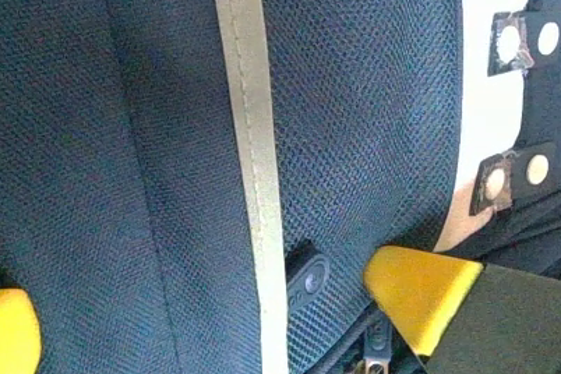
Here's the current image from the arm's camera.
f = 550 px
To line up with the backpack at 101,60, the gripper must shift left.
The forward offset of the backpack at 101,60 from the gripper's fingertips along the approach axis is 0.03 m.
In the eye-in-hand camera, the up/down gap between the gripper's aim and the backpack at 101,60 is 0.04 m up.
